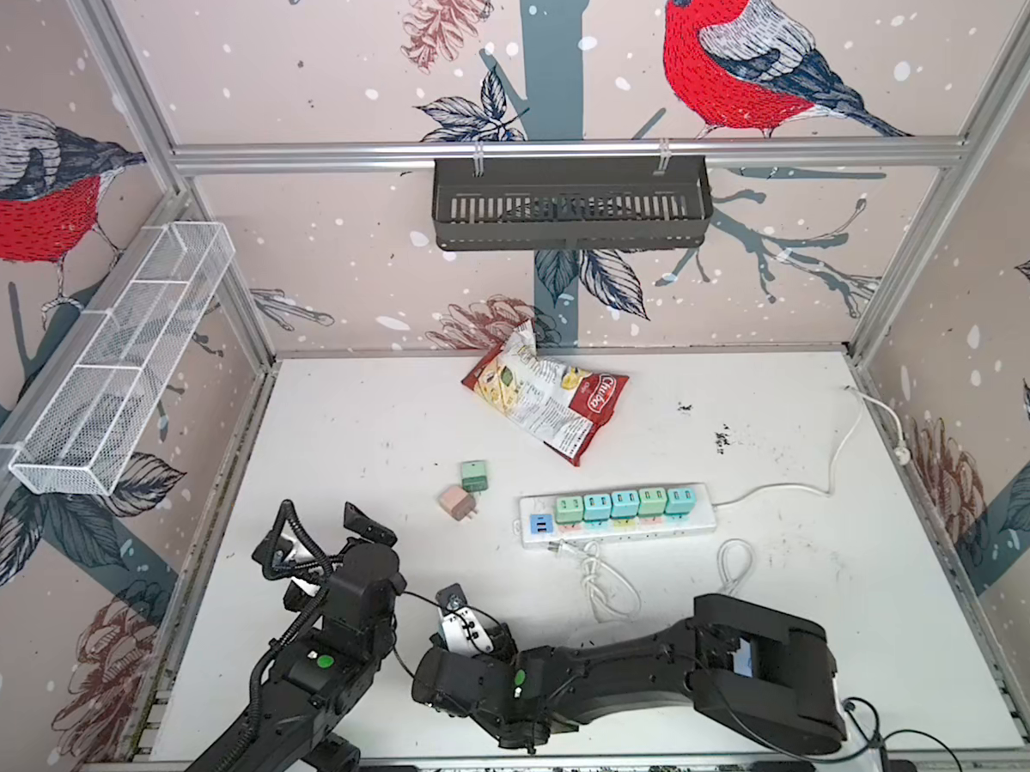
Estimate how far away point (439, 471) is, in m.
1.062
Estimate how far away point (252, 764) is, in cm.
50.7
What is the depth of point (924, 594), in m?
0.931
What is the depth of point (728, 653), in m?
0.532
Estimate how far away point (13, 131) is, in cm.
69.8
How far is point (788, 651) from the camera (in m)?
0.512
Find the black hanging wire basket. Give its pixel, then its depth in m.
(579, 203), 1.076 m
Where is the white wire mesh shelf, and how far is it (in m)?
(83, 429), 0.725 m
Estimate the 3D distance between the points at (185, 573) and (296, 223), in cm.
60.2
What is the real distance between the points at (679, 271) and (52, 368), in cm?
95.5
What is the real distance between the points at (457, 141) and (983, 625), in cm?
108.4
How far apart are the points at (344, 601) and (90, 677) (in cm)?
45.0
